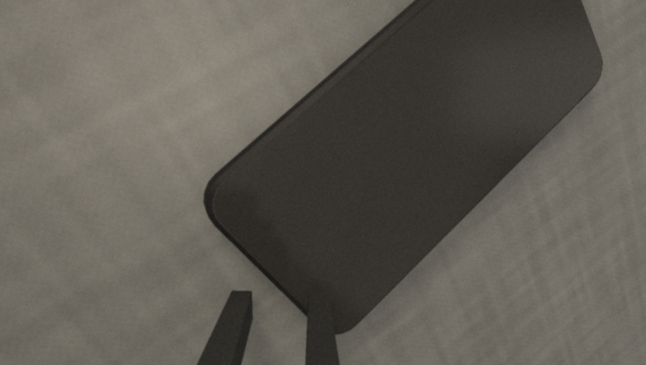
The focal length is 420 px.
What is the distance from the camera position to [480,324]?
170 millimetres

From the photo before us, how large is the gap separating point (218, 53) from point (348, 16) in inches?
1.55

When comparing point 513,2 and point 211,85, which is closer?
point 211,85

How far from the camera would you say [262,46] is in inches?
4.48

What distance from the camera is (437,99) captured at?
12.9 cm

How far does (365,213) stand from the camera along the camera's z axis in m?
0.128

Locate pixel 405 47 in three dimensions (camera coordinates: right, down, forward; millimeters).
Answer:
(24, -39, 121)

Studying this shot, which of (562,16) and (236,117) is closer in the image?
(236,117)

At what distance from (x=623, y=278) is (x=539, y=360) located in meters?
0.058

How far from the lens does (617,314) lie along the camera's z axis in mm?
205

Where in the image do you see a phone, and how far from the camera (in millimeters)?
[401,145], 128 millimeters

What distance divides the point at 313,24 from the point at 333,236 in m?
0.062

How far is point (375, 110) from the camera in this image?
0.122 metres

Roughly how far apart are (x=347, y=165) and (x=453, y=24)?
0.176 ft

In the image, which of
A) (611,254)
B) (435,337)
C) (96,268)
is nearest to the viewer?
(96,268)

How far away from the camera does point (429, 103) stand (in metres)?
0.128

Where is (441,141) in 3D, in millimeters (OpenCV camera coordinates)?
(38, -13, 133)

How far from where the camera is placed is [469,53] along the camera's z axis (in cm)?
13.0
